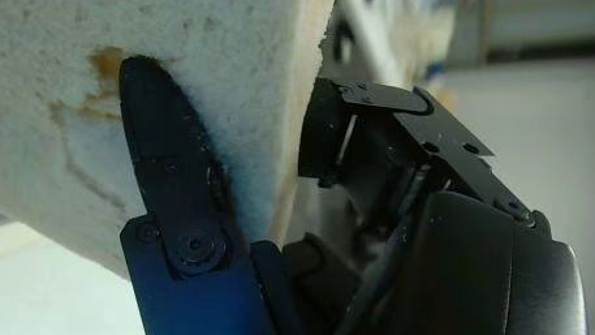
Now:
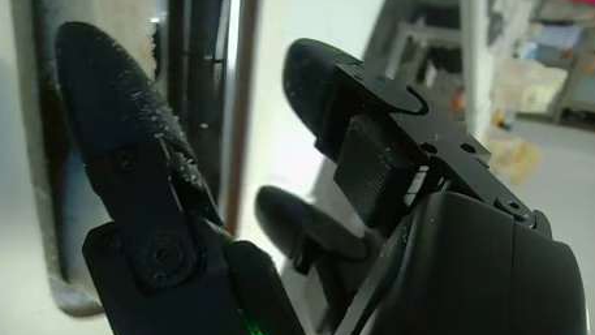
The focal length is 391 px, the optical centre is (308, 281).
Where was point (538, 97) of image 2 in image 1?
[435, 41]
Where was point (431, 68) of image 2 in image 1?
[346, 41]
